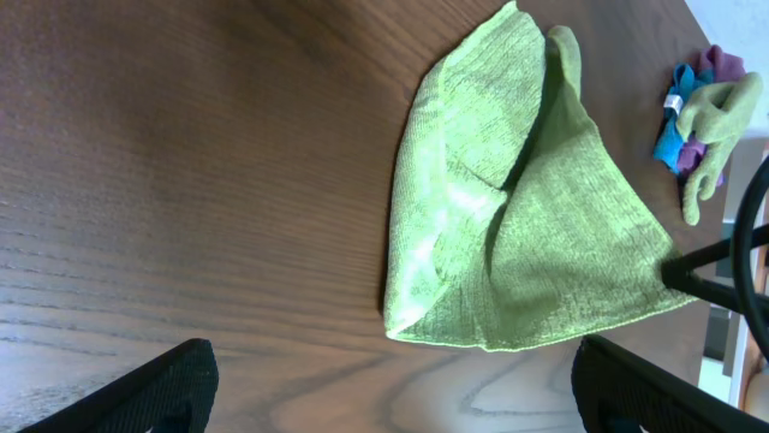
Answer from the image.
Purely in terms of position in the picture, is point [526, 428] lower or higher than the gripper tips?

lower

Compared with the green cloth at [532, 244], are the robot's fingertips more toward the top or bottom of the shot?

bottom

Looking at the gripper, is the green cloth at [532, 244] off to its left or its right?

right

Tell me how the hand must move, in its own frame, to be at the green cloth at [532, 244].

right 115 mm, then down 83 mm, then forward 197 mm

